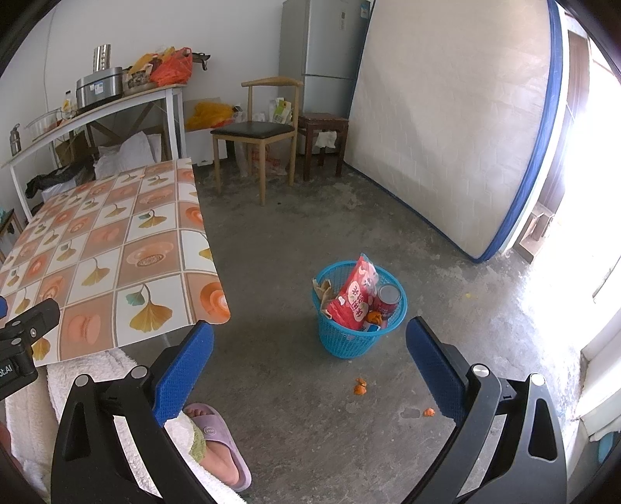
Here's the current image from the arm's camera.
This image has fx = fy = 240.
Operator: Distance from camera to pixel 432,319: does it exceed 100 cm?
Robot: No
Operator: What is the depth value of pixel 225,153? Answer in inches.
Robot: 68.8 in
